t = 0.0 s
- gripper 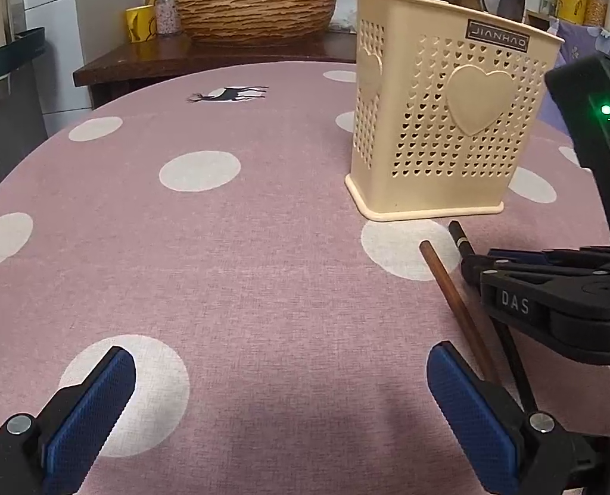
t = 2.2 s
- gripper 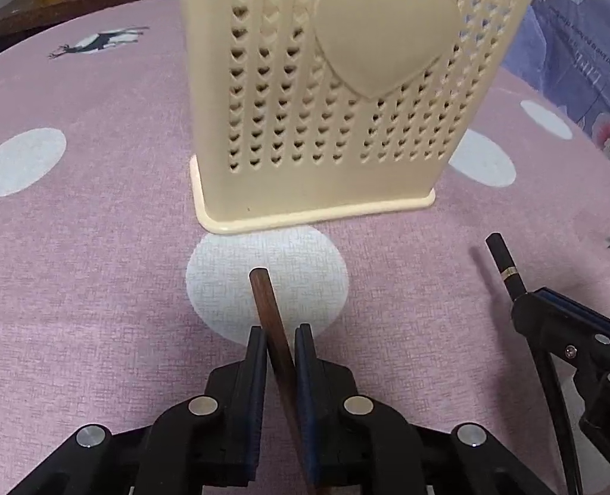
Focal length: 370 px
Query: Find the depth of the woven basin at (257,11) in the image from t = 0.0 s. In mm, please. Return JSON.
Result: {"result_mm": 608}
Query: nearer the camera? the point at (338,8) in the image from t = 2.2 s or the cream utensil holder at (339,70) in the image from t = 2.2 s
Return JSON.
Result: {"result": "point at (338,8) in the image from t = 2.2 s"}
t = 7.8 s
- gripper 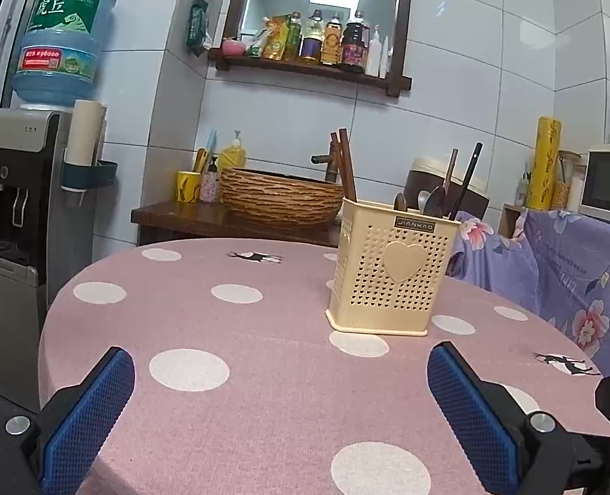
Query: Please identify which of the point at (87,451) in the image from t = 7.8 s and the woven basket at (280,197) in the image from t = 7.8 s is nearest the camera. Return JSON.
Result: {"result": "point at (87,451) in the image from t = 7.8 s"}
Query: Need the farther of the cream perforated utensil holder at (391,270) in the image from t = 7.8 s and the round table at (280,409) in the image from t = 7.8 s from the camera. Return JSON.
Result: {"result": "cream perforated utensil holder"}
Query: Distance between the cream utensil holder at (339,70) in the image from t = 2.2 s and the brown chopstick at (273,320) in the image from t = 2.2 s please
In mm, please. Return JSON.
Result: {"result_mm": 93}
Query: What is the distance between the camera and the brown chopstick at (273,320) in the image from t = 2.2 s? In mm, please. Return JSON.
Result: {"result_mm": 132}
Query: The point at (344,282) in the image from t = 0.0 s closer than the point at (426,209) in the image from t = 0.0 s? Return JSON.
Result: {"result": true}
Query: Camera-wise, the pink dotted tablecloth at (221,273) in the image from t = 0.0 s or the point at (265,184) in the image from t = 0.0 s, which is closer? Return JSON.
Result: {"result": "pink dotted tablecloth at (221,273) in the image from t = 0.0 s"}
